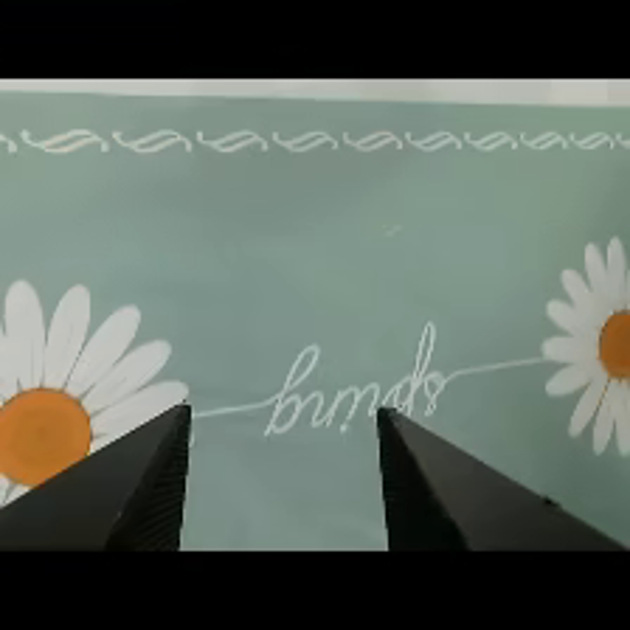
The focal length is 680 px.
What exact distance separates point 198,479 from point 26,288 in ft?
0.34

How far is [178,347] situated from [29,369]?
0.192 ft

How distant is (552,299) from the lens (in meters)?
0.36

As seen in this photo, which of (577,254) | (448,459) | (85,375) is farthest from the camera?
(577,254)

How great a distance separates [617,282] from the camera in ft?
1.24

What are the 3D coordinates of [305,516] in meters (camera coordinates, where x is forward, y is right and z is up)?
(0.306, 0.005, -0.086)

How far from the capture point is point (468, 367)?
340mm

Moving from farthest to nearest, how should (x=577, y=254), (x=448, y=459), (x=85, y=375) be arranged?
1. (x=577, y=254)
2. (x=85, y=375)
3. (x=448, y=459)

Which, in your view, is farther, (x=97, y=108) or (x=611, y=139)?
(x=611, y=139)

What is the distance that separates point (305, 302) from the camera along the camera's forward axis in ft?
1.00

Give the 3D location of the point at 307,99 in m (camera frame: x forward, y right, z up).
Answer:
(0.303, 0.006, 0.102)

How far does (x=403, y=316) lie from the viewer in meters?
0.33

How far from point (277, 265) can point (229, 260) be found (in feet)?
0.07

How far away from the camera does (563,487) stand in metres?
0.37

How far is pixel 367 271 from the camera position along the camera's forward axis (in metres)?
0.32

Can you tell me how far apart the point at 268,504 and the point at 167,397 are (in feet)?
0.22

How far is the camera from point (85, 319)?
26.7 cm

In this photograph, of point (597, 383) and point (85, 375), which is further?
point (597, 383)

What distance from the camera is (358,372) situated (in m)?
0.32

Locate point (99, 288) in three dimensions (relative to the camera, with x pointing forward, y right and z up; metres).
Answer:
(0.269, -0.077, 0.015)

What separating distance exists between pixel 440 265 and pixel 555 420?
4.35 inches

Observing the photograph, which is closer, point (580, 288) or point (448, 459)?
point (448, 459)

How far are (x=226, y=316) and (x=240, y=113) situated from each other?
3.45 inches
